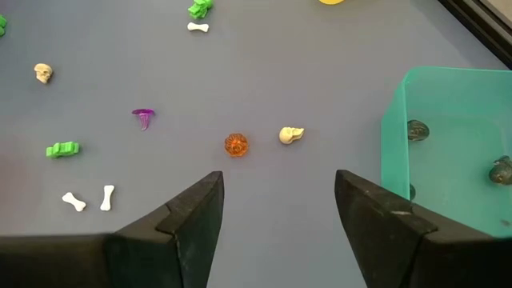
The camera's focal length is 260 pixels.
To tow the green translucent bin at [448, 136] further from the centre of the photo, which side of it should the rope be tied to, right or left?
right

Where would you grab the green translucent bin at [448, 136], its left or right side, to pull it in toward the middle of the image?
left

